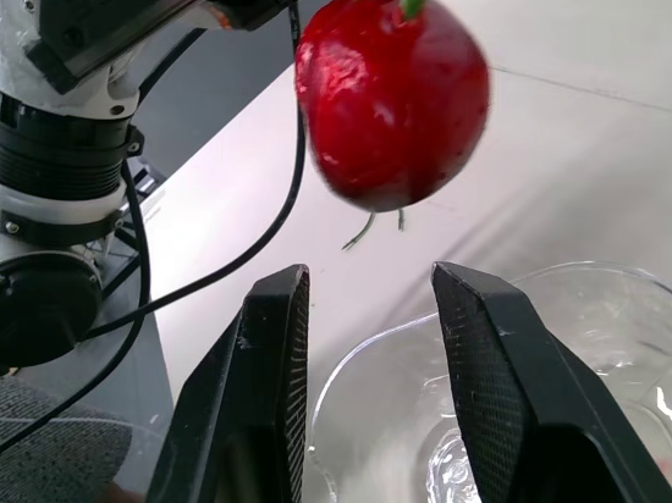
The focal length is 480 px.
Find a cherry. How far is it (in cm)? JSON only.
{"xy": [394, 100], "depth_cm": 6.4}
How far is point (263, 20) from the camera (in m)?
0.129
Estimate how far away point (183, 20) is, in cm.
13.3
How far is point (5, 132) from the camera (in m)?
0.194
